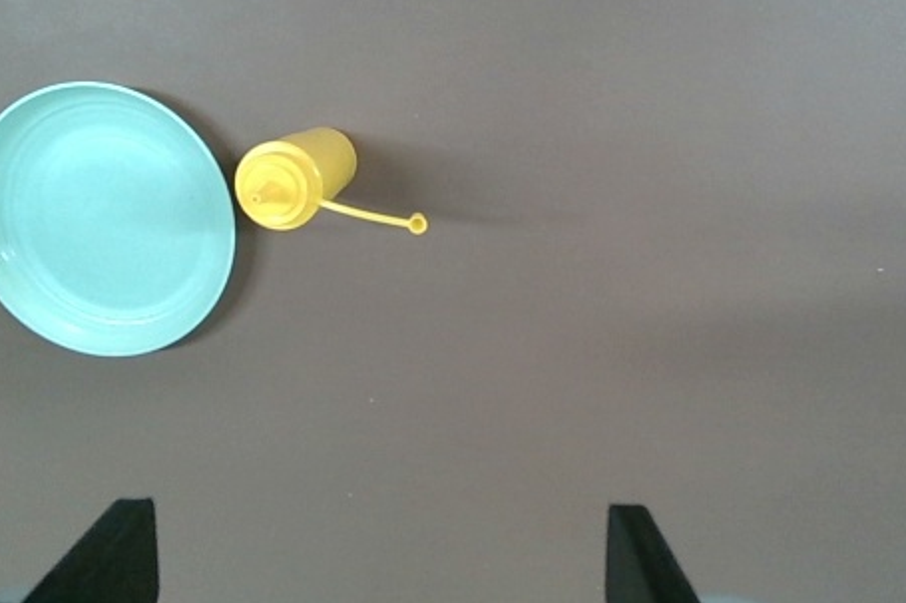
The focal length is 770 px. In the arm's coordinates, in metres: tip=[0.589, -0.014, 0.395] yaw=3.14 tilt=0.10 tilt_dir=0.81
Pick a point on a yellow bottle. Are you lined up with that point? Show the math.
Yellow bottle: pixel (289, 176)
Spot straight below the gripper: (457, 219)
Error right in the image ≈ -0.080 m
Error up in the image ≈ 0.047 m
Image right, in the arm's axes = (cos(yaw), sin(yaw)) = (cos(3.14), sin(3.14)) = (-1.000, 0.002)
Image up, in the arm's axes = (-sin(yaw), cos(yaw)) = (-0.002, -1.000)
Move = error right * image right + error up * image up = -0.080 * (-1.000, 0.002) + 0.047 * (-0.002, -1.000) = (0.080, -0.047) m
Goal = tip + move = (0.589, -0.014) + (0.080, -0.047) = (0.669, -0.061) m
Distance to move = sqrt(0.080^2 + (-0.047)^2) = 0.093 m
Lined up (within 0.02 m)? 0.093 >= 0.02, so no
